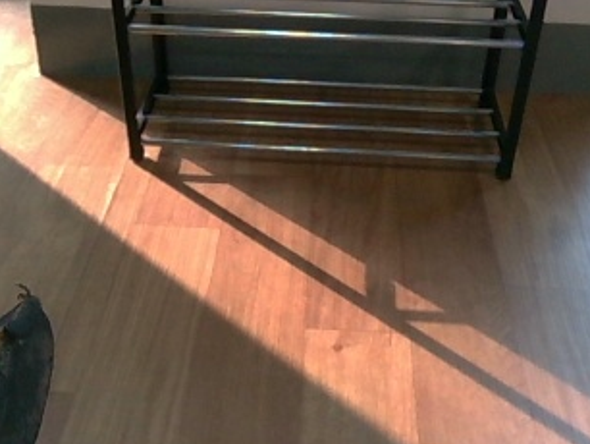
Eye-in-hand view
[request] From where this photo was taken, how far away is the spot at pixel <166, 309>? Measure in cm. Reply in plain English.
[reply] From the lens, the spot at pixel <166, 309> is about 79.8 cm away.
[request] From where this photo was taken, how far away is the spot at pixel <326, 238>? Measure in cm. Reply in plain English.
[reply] From the lens, the spot at pixel <326, 238> is about 89.2 cm away.
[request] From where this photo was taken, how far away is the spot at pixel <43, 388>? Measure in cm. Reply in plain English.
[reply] From the lens, the spot at pixel <43, 388> is about 10.0 cm away.
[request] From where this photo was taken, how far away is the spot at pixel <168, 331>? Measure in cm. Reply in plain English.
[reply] From the lens, the spot at pixel <168, 331> is about 77.5 cm away.
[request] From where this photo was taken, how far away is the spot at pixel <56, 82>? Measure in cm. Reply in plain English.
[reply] From the lens, the spot at pixel <56, 82> is about 117.2 cm away.
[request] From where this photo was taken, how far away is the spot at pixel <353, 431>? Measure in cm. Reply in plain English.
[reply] From the lens, the spot at pixel <353, 431> is about 69.4 cm away.
